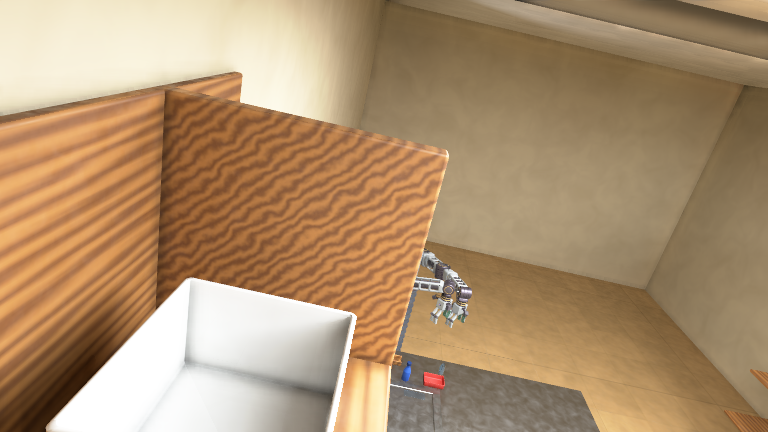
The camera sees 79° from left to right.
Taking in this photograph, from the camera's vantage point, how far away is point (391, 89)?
6.515m

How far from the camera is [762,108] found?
5819mm

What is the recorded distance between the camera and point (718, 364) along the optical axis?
18.398 feet

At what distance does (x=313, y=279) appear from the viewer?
1.039 m

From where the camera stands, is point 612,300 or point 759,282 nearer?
point 759,282

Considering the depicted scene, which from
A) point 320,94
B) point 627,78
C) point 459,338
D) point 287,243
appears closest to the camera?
point 287,243

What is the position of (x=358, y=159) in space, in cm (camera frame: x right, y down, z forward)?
(-5.1, -11.3, 93.5)

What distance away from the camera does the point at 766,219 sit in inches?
212.19

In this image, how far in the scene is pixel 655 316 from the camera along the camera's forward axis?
6571mm

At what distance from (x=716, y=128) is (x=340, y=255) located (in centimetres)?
727.3

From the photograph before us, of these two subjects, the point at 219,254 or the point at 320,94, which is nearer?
the point at 219,254

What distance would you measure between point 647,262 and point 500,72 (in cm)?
373.9

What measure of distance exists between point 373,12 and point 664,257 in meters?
5.583

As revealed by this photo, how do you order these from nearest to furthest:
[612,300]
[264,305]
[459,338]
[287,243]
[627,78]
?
1. [264,305]
2. [287,243]
3. [459,338]
4. [627,78]
5. [612,300]

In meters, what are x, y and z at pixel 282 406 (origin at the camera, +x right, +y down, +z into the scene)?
(-0.189, 0.354, 0.869)

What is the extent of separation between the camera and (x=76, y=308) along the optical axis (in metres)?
0.780

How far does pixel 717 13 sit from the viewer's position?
3.058 ft

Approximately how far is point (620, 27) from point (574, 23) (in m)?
0.485

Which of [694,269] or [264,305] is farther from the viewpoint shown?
[694,269]

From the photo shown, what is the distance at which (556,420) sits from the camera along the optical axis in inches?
112.66

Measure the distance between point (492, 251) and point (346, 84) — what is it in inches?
165.38

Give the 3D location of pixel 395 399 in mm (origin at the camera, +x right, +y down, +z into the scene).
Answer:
(67, 1072, 2731)

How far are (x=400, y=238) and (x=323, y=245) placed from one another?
16.7cm
